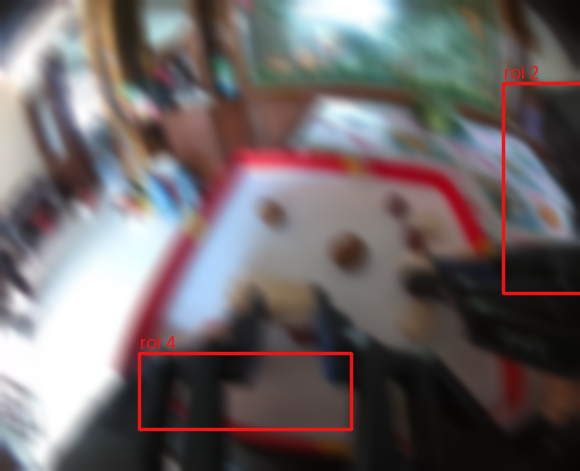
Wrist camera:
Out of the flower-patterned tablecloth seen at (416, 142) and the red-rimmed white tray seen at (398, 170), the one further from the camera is the flower-patterned tablecloth.
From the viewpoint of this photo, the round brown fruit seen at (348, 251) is 14.9 centimeters away.
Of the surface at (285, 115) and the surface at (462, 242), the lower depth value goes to the surface at (462, 242).
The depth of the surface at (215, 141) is 127.3 centimeters.
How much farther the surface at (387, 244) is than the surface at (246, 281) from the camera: 3.5 centimeters.
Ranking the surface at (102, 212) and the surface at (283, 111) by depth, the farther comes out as the surface at (102, 212).
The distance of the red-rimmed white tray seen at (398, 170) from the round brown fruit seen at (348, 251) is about 14.8 centimeters.
